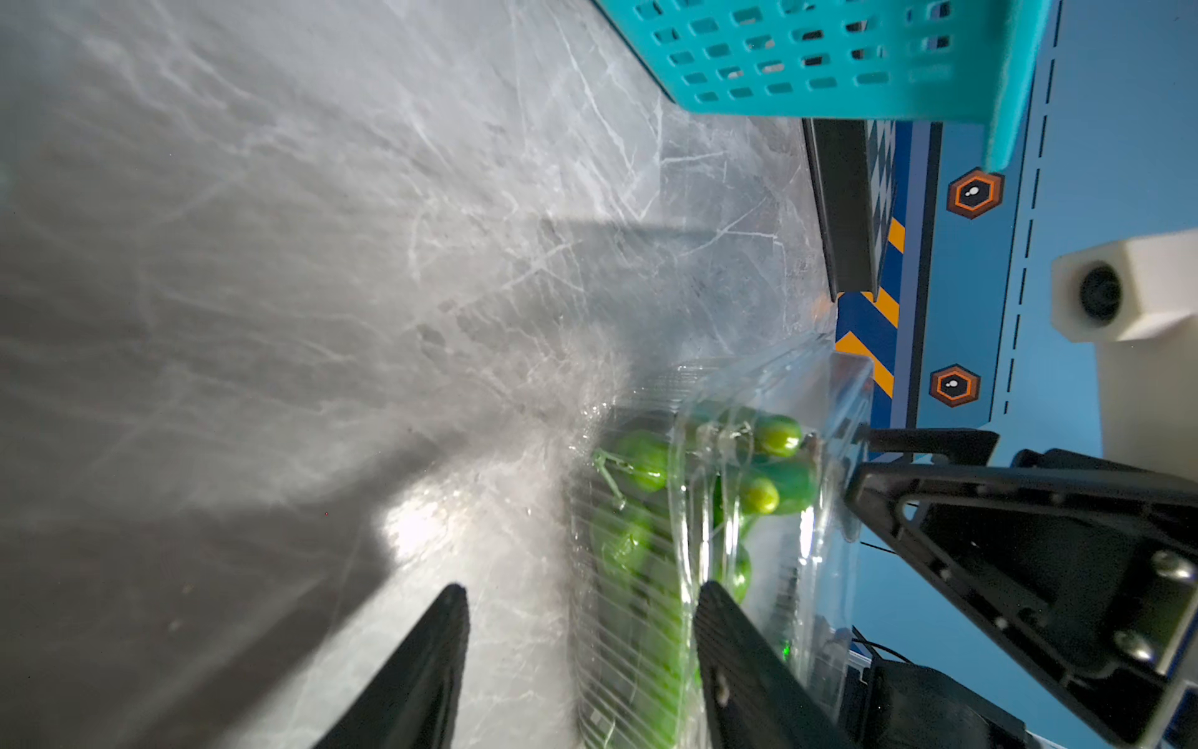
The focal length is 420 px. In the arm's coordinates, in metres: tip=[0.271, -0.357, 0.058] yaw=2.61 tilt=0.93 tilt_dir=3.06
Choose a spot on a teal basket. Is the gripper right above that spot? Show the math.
Teal basket: at (771, 58)
Going straight down, the gripper lands at: (478, 545)
Error right in the picture ≈ 0.075 m
Error up in the picture ≈ 0.136 m
Picture right, in the arm's axes = (cos(yaw), sin(yaw)) = (cos(2.61), sin(2.61)) = (-0.862, 0.507)
Picture up, in the arm's axes = (-sin(yaw), cos(yaw)) = (-0.507, -0.862)
Move = error right · picture right + error up · picture up = 0.075 · (-0.862, 0.507) + 0.136 · (-0.507, -0.862) = (-0.134, -0.079) m
New position = tip + move = (0.271, -0.357) + (-0.134, -0.079) = (0.137, -0.436) m
Length of the move = √((-0.134)² + (-0.079)²) = 0.156 m
Lined up (within 0.02 m)? 0.156 ≥ 0.02, so no
